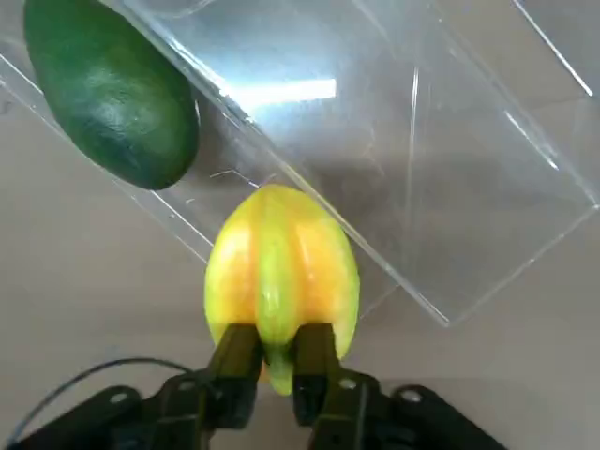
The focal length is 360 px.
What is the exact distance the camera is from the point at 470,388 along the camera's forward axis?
0.888 feet

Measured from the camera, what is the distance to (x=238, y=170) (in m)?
0.234

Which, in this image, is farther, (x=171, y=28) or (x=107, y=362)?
(x=107, y=362)

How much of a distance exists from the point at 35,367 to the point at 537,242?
378 millimetres

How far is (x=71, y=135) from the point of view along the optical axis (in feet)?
0.508

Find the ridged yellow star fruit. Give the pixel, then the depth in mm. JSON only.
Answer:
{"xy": [281, 272], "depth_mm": 145}

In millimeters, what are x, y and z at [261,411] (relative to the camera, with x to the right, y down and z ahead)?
(-33, 142, 281)

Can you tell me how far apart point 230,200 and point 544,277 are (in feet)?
0.721

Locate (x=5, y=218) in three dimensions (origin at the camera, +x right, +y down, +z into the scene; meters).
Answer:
(-0.205, -0.007, 0.247)

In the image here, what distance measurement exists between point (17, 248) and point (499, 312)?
34.2cm

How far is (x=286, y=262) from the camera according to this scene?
14.7 centimetres

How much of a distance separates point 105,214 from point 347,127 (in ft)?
0.560

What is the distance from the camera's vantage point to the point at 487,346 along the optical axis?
10.29 inches

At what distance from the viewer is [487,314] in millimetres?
255

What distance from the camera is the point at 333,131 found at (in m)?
0.226

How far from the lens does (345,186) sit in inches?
9.22

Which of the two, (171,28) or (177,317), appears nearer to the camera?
(171,28)

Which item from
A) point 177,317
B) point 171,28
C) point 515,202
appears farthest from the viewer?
point 177,317
